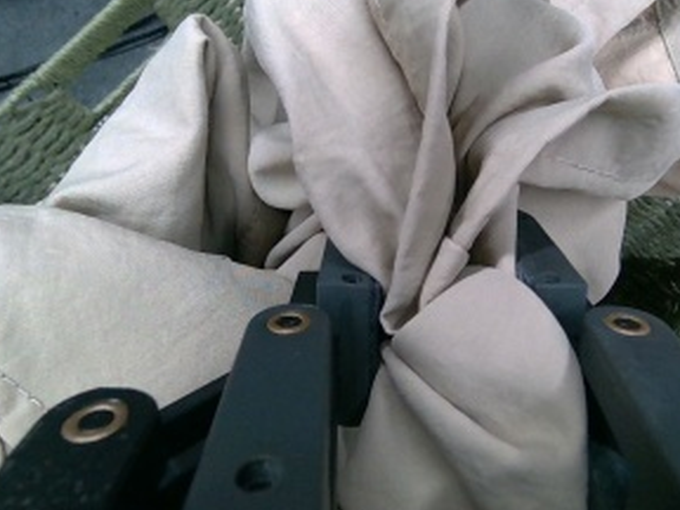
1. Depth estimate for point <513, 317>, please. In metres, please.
0.074 metres from the camera.
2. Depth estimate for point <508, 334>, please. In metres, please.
About 0.072 metres from the camera.
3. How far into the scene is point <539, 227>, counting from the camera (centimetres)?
Roughly 9.7 centimetres.
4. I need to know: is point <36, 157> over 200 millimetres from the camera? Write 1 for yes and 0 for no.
1
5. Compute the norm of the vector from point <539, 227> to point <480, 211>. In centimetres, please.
About 2.0 centimetres apart.
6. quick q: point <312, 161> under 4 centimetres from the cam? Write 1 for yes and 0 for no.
0
